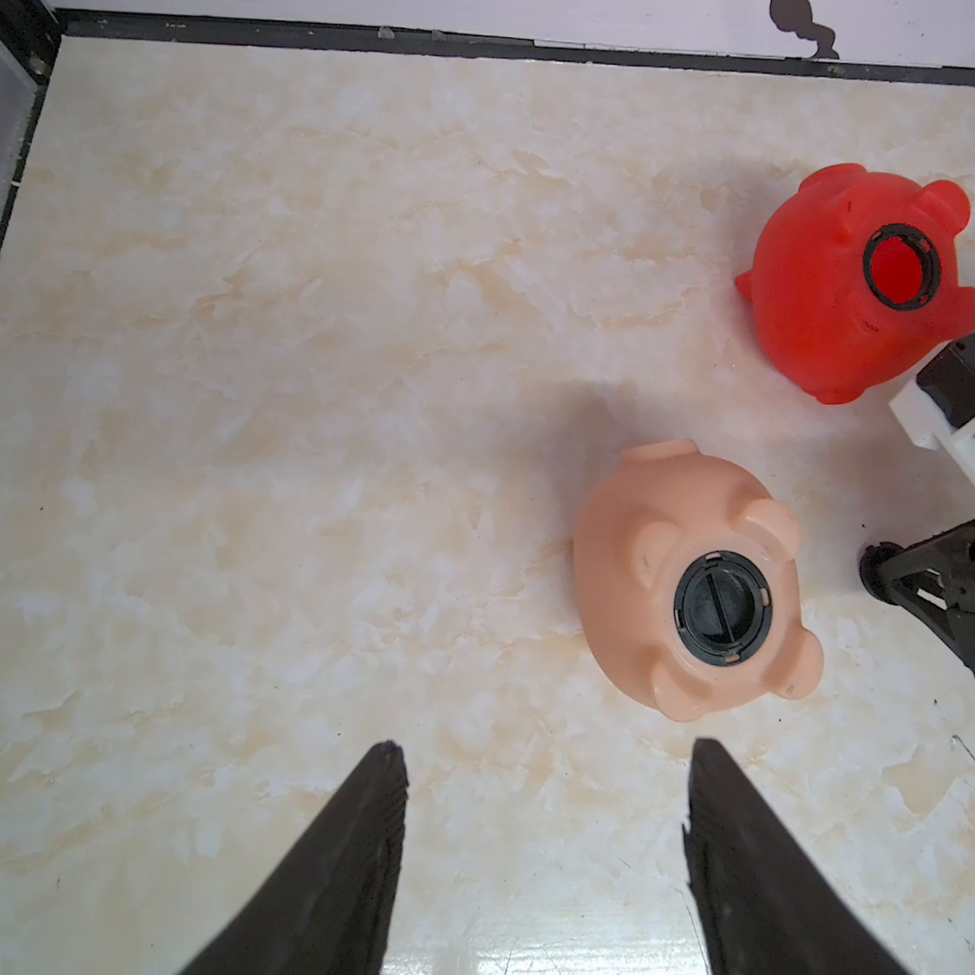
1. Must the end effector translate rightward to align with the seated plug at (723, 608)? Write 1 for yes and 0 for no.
1
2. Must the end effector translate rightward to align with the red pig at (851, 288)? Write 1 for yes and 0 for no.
1
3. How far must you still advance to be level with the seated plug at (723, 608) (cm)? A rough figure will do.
Roughly 12 cm.
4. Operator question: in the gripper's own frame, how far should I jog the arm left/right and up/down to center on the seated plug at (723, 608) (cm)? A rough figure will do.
It's 8 cm to the right and 6 cm down.
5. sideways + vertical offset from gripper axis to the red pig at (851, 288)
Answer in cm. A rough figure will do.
To center the red pig at (851, 288) on the tool axis, the gripper moves 16 cm to the right and 4 cm up.
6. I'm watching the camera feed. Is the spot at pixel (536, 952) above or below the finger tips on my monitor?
The spot at pixel (536, 952) appears below the finger tips in the shot.
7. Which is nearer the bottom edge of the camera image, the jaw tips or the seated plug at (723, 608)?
The jaw tips are closer to the bottom edge than the seated plug at (723, 608).
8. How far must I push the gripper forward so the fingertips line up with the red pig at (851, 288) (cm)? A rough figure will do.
23 cm along the approach axis.
